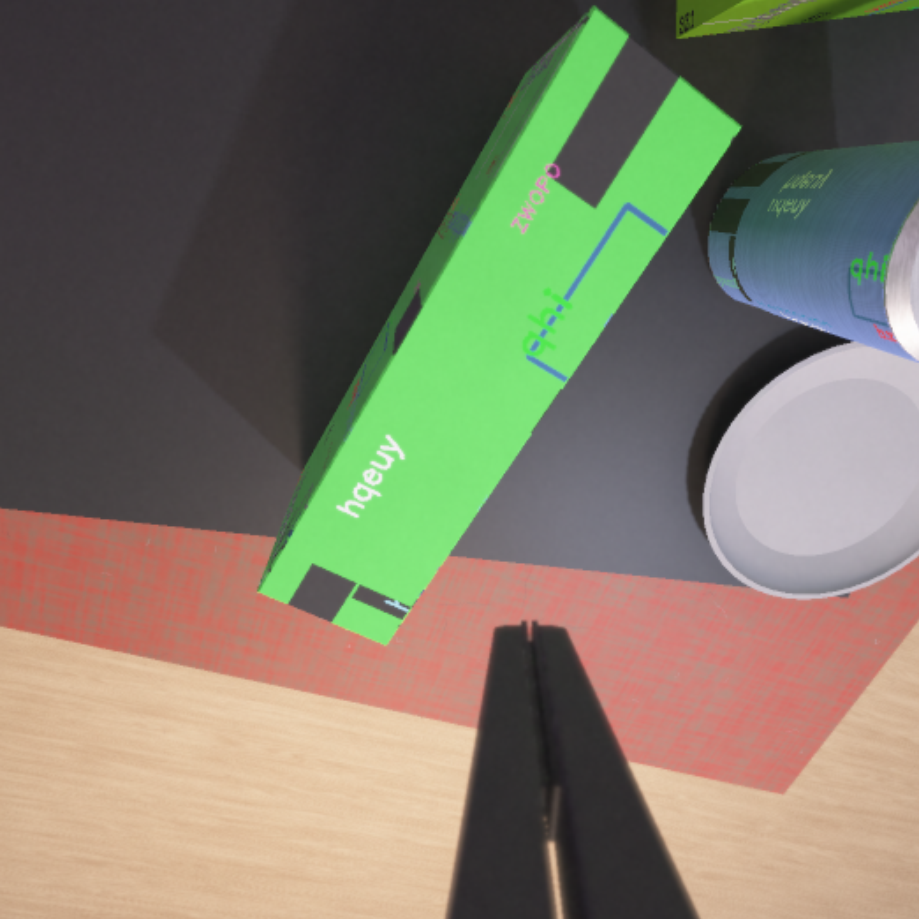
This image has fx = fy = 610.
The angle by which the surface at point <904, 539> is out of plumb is 62 deg.
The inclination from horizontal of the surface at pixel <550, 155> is 0 deg.
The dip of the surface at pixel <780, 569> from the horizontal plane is 24 deg.
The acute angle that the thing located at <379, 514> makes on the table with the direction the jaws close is 58 deg.
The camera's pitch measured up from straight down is 24 deg.
